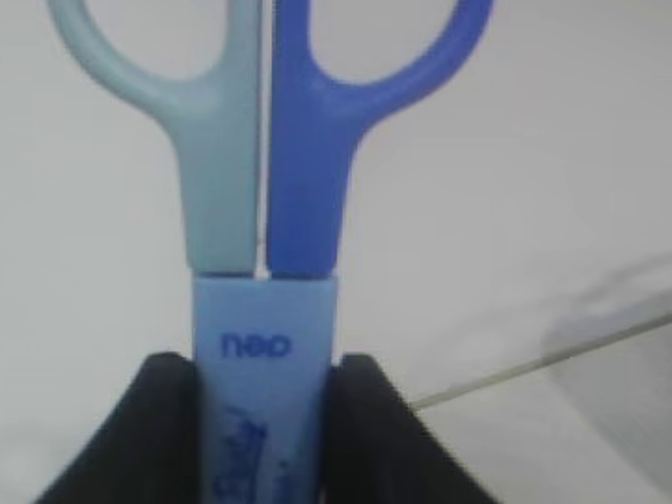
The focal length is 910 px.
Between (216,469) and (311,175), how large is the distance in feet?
0.131

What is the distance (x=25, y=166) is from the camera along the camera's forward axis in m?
0.458

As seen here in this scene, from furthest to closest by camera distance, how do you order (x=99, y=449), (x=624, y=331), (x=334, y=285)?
(x=624, y=331)
(x=334, y=285)
(x=99, y=449)

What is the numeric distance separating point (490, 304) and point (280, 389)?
264 mm

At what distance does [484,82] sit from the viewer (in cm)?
54.0

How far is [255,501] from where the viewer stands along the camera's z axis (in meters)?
0.121

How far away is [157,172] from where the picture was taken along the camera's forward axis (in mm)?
452

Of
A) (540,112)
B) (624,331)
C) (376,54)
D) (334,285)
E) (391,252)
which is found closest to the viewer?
(334,285)

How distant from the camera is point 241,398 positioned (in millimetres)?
117

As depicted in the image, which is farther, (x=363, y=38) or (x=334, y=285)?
(x=363, y=38)

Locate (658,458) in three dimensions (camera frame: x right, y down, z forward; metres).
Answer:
(0.101, 0.064, 0.310)

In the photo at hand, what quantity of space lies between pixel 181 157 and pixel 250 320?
2.2cm

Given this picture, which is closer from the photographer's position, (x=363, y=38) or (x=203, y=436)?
(x=203, y=436)

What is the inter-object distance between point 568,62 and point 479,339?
0.877 feet

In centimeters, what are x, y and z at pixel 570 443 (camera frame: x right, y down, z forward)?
(7.5, 6.1, 31.4)

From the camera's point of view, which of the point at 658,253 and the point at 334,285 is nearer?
the point at 334,285

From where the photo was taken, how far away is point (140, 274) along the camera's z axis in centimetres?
38.3

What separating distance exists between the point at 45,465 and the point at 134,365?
0.052 m

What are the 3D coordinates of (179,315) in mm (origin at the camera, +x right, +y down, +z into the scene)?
(-62, 25, 361)

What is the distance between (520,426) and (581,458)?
2.1 cm

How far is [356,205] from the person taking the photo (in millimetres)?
430

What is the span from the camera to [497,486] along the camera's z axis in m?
0.299

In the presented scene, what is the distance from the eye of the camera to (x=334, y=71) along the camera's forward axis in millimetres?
553
